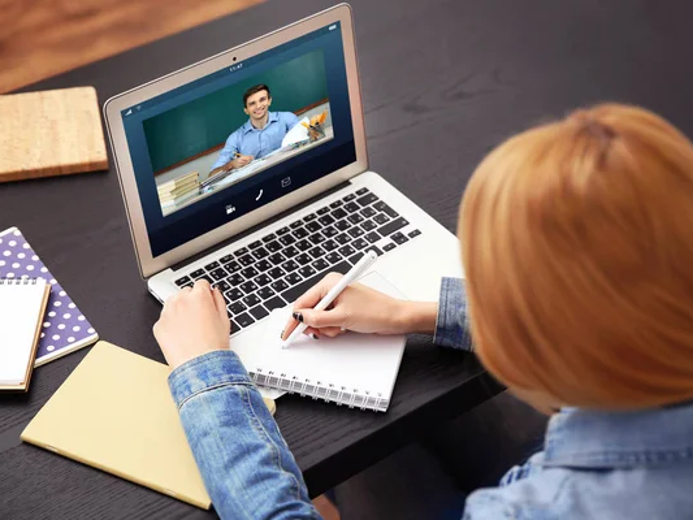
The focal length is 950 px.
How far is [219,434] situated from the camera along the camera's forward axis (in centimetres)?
97

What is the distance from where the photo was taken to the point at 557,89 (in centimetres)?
146

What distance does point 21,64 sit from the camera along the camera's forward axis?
2864 millimetres

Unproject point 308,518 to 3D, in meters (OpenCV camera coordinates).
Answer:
(-0.04, 0.25, 0.93)

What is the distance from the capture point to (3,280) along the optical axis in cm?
117

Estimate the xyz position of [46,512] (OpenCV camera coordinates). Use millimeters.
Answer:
(-301, 254, 958)

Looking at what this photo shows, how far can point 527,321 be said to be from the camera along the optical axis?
0.74 metres

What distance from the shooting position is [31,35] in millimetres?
2979

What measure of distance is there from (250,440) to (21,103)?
744 mm

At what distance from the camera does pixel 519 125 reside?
1.41 meters

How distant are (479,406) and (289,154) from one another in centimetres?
41

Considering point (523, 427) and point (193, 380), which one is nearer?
point (193, 380)

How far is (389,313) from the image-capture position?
109 cm

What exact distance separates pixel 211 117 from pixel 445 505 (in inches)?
21.9

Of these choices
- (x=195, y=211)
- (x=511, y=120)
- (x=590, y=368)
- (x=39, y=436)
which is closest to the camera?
(x=590, y=368)

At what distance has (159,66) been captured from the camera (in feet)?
4.90

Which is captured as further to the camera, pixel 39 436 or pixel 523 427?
pixel 523 427

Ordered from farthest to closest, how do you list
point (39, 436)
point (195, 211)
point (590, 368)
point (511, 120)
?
1. point (511, 120)
2. point (195, 211)
3. point (39, 436)
4. point (590, 368)

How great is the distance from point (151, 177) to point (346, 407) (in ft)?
1.18

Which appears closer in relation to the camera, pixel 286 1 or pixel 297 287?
pixel 297 287

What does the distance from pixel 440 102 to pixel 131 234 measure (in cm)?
55

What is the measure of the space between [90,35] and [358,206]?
6.51ft

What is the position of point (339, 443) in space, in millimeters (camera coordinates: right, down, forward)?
(-7, 195, 1006)
